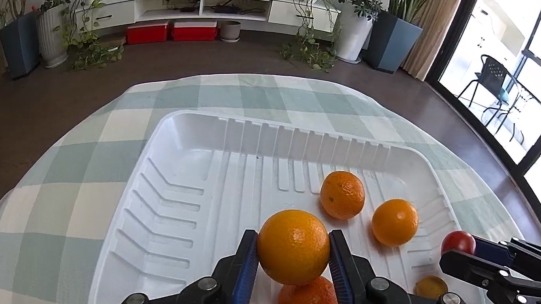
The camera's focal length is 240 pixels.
To approach the tomato at <459, 240> from the side facing the orange at <292, 240>, do I come in from the right or left, in the camera view? left
If the orange at <292, 240> were packed so it is in the same image column as the tomato at <459, 240>, would that mean pushing it right? yes
